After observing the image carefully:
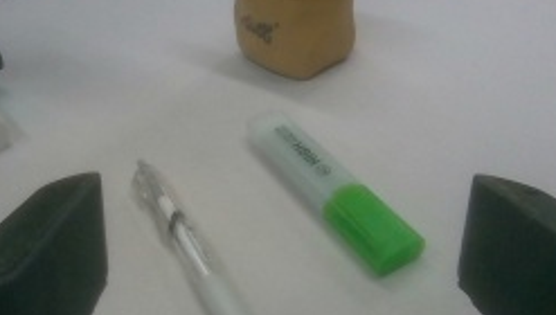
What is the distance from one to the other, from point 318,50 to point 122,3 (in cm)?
24.5

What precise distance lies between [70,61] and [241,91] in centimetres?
15.5

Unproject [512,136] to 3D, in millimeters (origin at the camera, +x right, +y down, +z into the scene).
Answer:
(123, -11, 268)

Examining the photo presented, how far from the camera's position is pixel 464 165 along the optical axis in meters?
0.25

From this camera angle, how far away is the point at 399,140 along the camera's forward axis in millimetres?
273

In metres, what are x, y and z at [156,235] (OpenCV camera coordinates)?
(-0.058, 0.037, 0.230)

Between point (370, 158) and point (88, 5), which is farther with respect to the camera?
point (88, 5)

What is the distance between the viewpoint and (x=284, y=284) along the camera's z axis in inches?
8.01

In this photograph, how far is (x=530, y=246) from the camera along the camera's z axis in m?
0.08

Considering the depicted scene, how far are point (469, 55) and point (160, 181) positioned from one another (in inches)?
8.72

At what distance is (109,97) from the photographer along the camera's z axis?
0.33 m

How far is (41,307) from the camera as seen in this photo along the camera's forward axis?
0.218 ft

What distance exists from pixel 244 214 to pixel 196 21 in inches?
9.41

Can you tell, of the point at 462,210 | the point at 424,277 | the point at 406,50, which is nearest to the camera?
the point at 424,277

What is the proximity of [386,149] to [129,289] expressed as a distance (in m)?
0.15

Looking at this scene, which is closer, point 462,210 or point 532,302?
point 532,302

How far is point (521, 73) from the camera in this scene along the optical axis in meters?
0.32

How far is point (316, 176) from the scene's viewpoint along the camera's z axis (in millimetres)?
234

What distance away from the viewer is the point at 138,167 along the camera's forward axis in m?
0.27

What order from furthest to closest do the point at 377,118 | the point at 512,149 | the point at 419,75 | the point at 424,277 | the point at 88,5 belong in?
1. the point at 88,5
2. the point at 419,75
3. the point at 377,118
4. the point at 512,149
5. the point at 424,277

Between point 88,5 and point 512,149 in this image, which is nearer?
point 512,149

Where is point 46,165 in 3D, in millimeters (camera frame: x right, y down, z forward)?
(-137, 5, 278)

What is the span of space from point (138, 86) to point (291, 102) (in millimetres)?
112
